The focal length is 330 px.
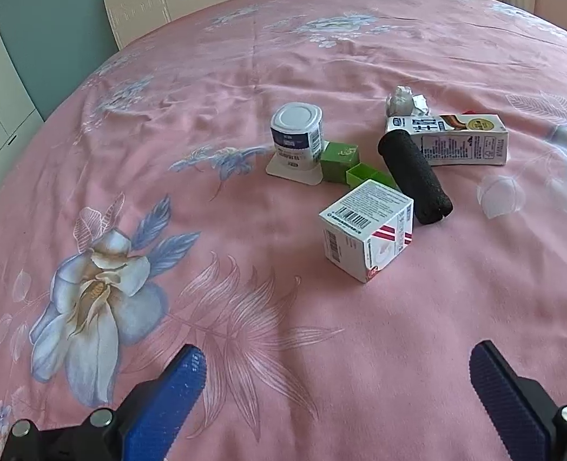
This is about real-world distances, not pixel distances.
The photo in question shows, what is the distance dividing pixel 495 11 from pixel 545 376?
1.044m

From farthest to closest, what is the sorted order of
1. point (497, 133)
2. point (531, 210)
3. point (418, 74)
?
point (418, 74) → point (497, 133) → point (531, 210)

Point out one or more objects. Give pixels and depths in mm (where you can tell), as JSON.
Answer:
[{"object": "open green tray", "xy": [366, 173]}, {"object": "bed", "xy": [283, 356], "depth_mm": 214}, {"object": "crumpled paper ball", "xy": [404, 101], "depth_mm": 317}, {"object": "white box", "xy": [368, 238], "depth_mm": 207}, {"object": "milk carton", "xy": [461, 139], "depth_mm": 273}, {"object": "small green box", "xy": [342, 159], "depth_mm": 307}]

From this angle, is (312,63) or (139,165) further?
(312,63)

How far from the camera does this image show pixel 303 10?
95.4cm

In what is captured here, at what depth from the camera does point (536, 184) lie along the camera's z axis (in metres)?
0.245

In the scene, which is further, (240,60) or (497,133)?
(240,60)

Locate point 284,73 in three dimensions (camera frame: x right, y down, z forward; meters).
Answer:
(-0.006, -0.279, 0.545)

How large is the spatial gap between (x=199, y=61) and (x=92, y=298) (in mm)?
693

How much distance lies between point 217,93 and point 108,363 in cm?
47.8

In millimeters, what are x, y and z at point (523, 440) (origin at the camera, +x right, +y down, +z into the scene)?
(62, 56, 57)

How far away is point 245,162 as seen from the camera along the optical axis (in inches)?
14.87

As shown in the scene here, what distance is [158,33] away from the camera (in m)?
1.494

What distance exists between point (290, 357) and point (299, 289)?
5.5 cm

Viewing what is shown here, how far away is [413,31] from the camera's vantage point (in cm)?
59.3

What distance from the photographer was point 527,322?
0.174 metres

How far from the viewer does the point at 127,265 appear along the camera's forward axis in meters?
0.318

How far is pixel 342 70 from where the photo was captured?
0.499 metres
